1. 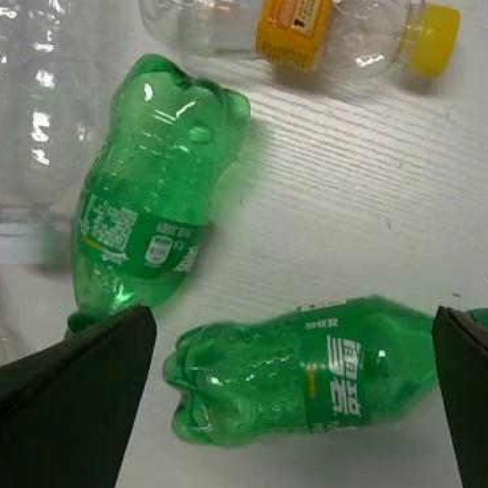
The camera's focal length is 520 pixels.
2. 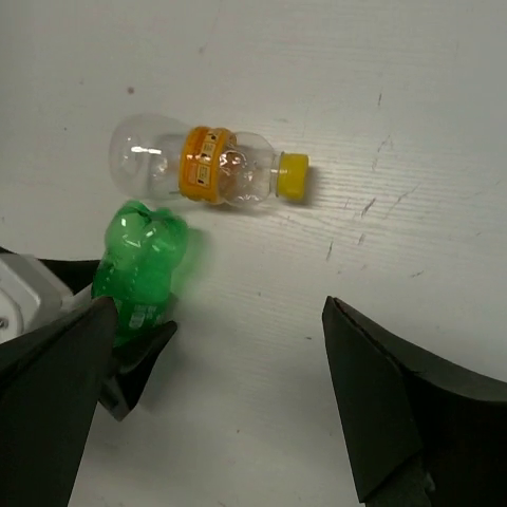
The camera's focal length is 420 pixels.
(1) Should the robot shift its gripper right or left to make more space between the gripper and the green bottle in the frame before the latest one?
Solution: Left
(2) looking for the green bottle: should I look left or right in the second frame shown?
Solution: Left
